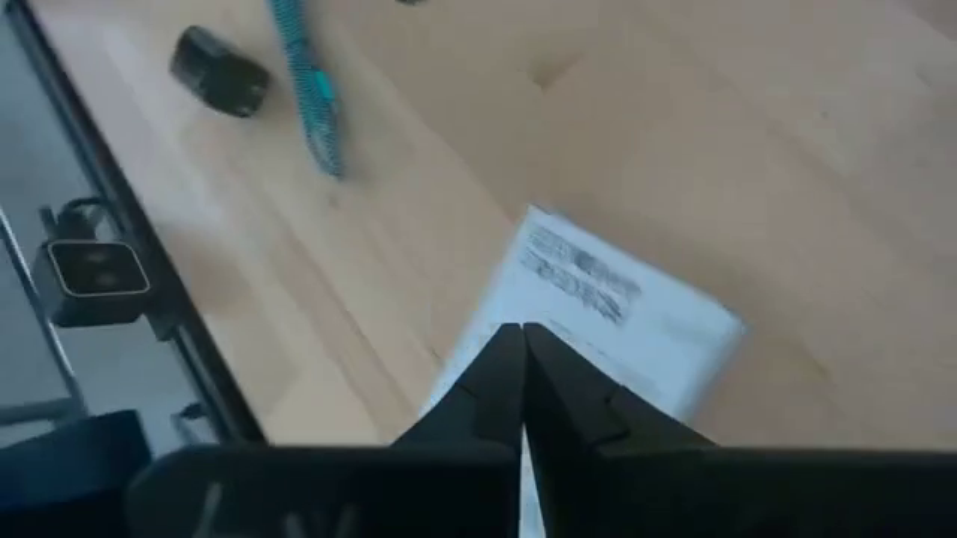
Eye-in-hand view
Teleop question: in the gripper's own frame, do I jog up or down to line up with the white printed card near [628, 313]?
down
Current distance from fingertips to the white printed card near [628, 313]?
around 8.7cm
